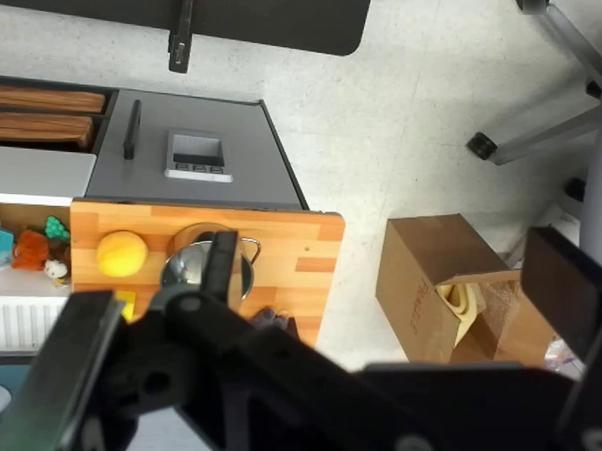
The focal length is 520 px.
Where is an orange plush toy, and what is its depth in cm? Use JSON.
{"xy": [31, 248], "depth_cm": 77.4}
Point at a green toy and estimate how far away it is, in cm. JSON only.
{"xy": [56, 232], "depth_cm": 79.2}
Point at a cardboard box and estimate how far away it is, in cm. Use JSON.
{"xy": [437, 253], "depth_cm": 137.0}
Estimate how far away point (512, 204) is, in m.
1.58
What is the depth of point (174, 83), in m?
1.21
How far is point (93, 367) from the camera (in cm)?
9.2
